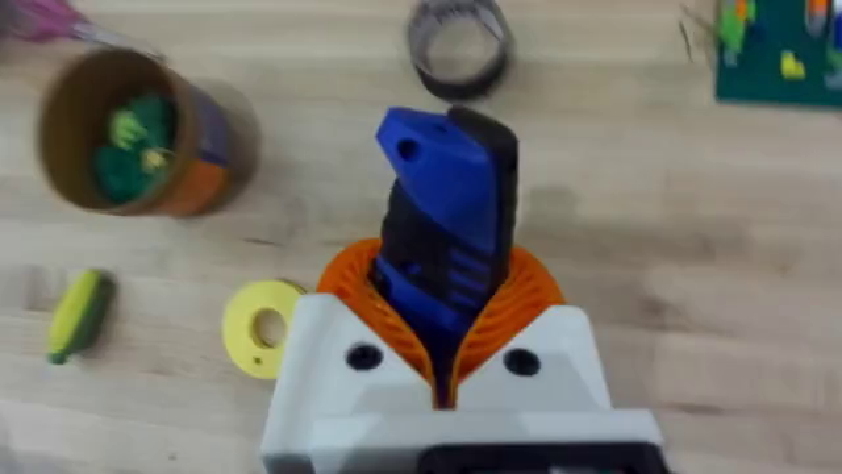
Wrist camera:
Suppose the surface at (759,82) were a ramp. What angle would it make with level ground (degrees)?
4 deg
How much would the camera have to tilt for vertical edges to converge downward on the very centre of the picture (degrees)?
11 deg
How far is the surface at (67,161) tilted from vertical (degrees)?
11 deg
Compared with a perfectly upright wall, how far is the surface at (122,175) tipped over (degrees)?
87 deg
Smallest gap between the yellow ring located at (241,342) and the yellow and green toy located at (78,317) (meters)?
0.131 meters
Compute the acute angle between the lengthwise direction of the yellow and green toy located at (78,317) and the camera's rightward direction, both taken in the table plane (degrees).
83 deg
